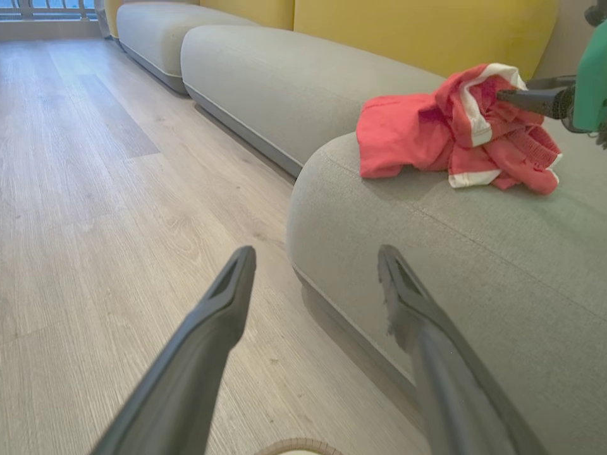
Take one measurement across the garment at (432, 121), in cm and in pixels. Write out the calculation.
Real size ≈ 23.6 cm
Edges: (361, 116), (545, 131)
Apparent size = √((545 - 361)² + (131 - 116)²) = 185 px
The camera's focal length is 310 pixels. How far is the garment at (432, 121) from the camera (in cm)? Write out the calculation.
Depth = focal length · real size / apparent size = 310 · 23.6 / 185 = 39.5 cm
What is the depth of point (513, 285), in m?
0.307
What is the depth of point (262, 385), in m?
0.514
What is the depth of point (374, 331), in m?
0.452
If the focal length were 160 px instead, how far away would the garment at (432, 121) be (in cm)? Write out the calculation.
Depth = focal length · real size / apparent size = 160 · 23.6 / 185 = 20.4 cm
